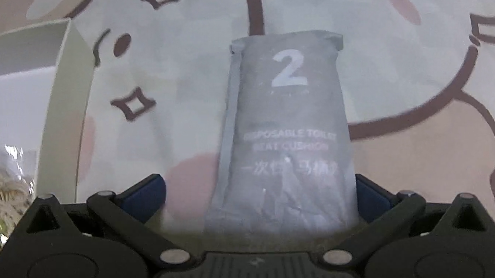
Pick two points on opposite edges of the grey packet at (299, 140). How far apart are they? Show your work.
Real size ≈ 7.5 cm
Edge pixels: (221, 147), (349, 136)
Size in the image = √((349 − 221)² + (147 − 136)²) = 128 px
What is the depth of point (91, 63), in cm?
19.0
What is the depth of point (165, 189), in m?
0.14
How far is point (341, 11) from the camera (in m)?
0.20
